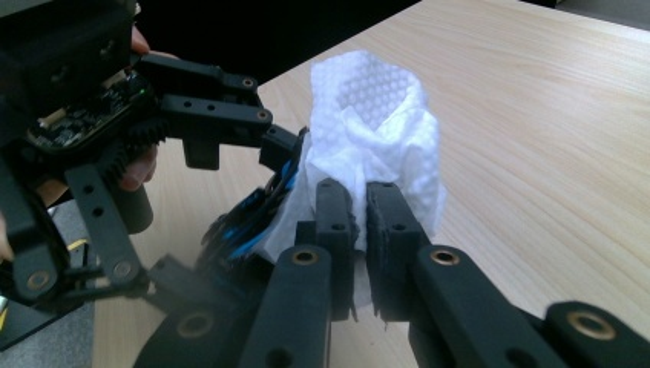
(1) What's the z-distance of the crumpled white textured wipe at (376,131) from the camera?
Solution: 0.104 m
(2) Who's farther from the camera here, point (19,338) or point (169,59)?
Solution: point (19,338)
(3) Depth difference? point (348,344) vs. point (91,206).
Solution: 0.107 m
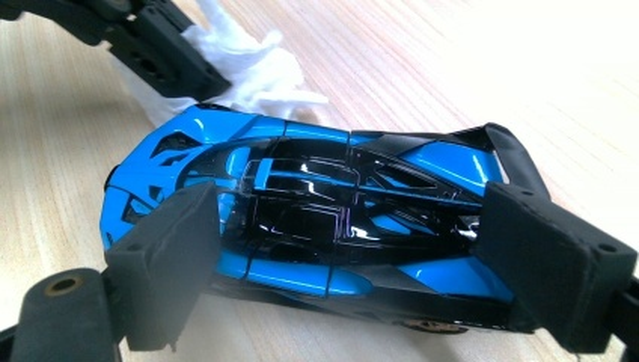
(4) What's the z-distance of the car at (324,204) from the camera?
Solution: 0.099 m
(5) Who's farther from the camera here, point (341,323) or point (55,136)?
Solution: point (55,136)
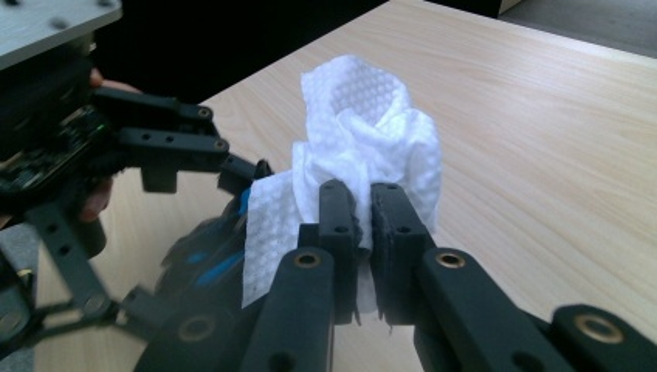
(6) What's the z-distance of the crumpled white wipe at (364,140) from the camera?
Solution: 0.104 m
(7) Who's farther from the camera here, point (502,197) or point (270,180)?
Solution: point (502,197)
